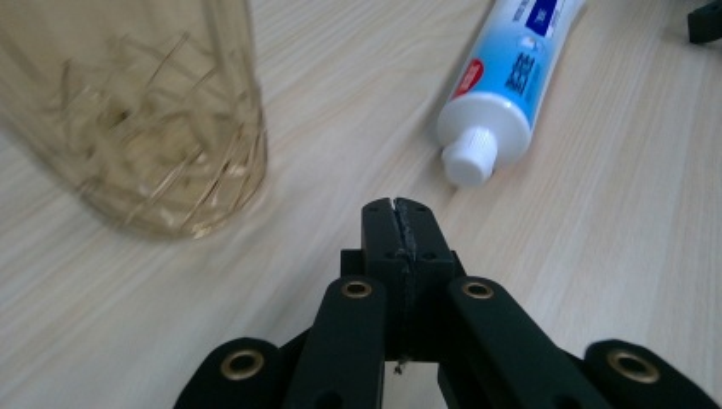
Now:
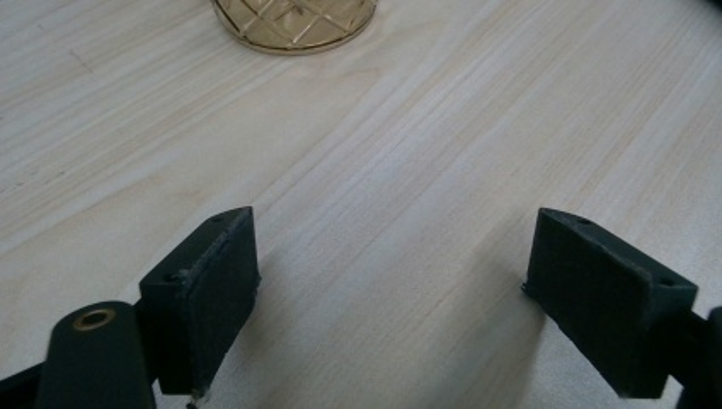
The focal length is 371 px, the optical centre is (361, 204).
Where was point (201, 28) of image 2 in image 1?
[72, 208]
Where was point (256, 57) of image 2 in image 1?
[136, 244]
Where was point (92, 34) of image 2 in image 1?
out of view
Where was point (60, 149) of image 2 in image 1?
out of view
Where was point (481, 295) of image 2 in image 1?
out of view
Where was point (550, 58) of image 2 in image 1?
[443, 214]
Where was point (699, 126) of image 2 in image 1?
[579, 283]
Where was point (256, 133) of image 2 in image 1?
[134, 353]
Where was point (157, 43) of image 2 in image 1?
[17, 235]
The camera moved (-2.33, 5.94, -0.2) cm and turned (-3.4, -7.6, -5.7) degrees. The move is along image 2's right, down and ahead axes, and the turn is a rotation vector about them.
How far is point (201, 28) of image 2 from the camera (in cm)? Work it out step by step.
Match in image 1: (72, 208)
Lens distortion: small
Corrected for the turn = (72, 208) rotated by (3.4, 7.6, 5.7) degrees = (145, 163)
Parallax in y = 163 - 28 = 135 px
Pixels from centre = 163 - 204 = -41 px
Depth = (focal length · move down - pixels from centre · move ahead) / parallax = (371 · 5.94 - (-41) · (-0.2)) / 135 = (2203.74 - 8.2) / 135 = 2195.54 / 135 = 16.3 cm
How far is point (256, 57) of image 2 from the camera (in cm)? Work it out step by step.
Match in image 1: (136, 244)
Lens distortion: small
Corrected for the turn = (136, 244) rotated by (3.4, 7.6, 5.7) degrees = (198, 201)
Parallax in y = 201 - 57 = 144 px
Pixels from centre = 201 - 204 = -3 px
Depth = (focal length · move down - pixels from centre · move ahead) / parallax = (371 · 5.94 - (-3) · (-0.2)) / 144 = (2203.74 - 0.6) / 144 = 2203.14 / 144 = 15.3 cm
